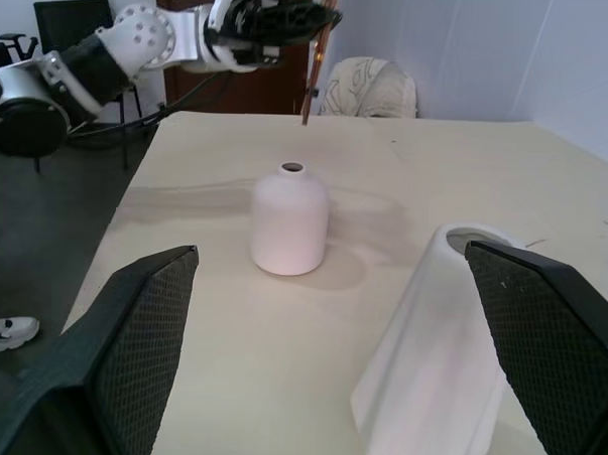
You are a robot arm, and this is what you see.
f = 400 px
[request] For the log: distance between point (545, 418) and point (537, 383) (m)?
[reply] ~0.006 m
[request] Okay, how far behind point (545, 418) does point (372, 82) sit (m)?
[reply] Roughly 1.289 m.
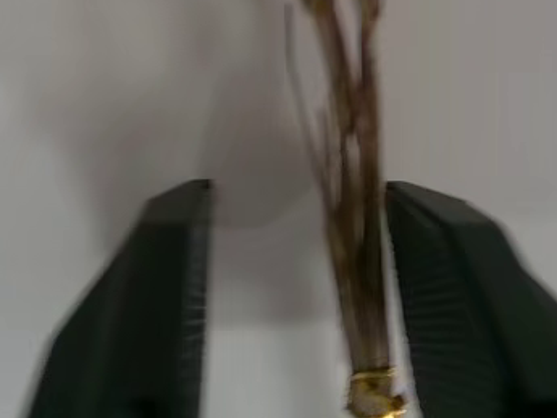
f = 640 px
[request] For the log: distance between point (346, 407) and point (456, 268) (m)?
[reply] ~0.050 m
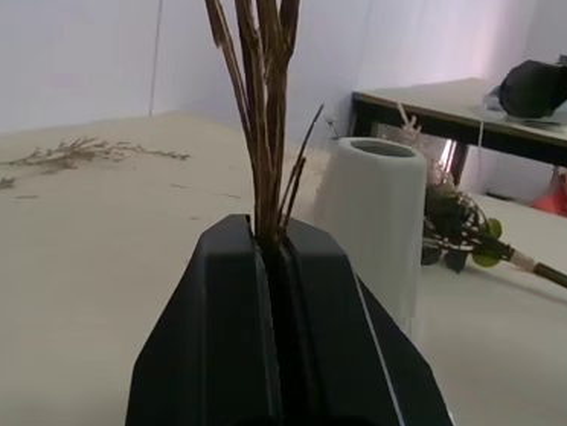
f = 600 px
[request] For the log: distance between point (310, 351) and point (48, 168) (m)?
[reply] ~0.621 m
